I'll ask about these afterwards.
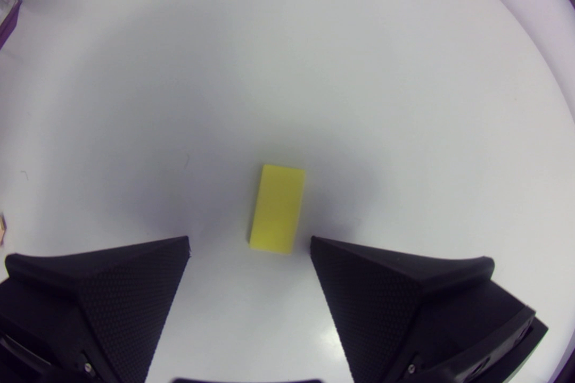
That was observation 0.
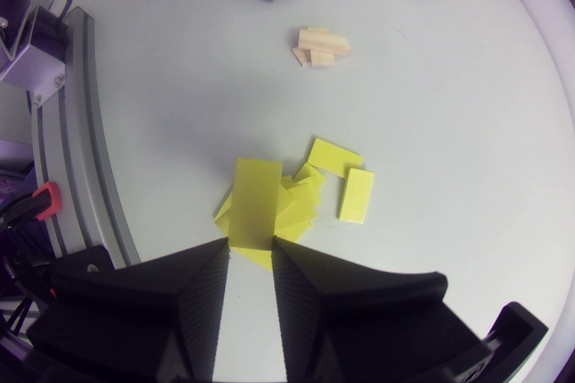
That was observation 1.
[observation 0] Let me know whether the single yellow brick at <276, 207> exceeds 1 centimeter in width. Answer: Yes
